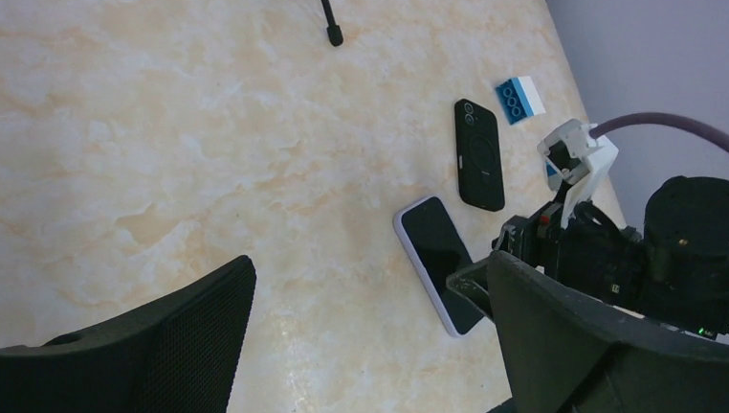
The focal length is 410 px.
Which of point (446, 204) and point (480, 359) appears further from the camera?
point (446, 204)

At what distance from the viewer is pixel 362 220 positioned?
423mm

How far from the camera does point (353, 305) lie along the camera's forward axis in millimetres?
389

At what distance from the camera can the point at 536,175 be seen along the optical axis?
2.057ft

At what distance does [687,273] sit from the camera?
9.39 inches

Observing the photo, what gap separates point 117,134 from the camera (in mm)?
319

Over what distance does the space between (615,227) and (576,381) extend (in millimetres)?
281

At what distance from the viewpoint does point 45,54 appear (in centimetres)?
30.8

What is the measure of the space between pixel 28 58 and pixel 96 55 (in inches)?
1.70

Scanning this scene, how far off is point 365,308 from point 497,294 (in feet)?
0.896

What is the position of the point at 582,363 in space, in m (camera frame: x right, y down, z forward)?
(0.044, 0.032, 0.082)

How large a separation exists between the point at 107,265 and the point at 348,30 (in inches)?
14.21

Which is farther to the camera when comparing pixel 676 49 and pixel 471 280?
pixel 676 49

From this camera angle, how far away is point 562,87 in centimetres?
76.5

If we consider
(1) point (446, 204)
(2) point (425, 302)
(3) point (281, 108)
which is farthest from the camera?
(1) point (446, 204)

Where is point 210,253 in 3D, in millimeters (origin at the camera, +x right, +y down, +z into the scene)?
(-123, 38, 332)

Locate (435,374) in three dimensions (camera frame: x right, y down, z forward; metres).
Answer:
(0.073, 0.171, 0.418)

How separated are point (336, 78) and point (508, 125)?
300 mm

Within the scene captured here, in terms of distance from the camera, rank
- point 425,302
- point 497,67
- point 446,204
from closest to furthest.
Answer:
point 425,302 < point 446,204 < point 497,67

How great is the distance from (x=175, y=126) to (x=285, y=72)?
130 millimetres

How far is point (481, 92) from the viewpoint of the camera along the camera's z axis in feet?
1.999

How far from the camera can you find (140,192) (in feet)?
1.037

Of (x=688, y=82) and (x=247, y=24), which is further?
(x=688, y=82)
